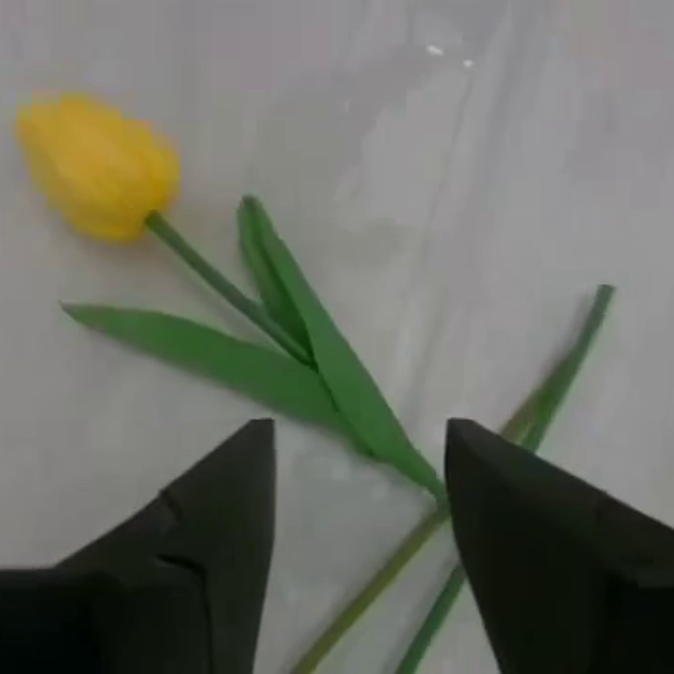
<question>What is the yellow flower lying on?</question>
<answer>The yellow flower is lying on a pale, shiny surface.</answer>
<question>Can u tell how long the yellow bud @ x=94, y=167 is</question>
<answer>about 48 millimeters</answer>
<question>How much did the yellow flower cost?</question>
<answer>I can't tell from the photo how much the flower cost.</answer>
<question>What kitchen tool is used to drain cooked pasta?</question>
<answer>A colander.</answer>
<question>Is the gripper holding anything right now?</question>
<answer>No, its dark jaws are open and don't appear to be gripping anything.</answer>
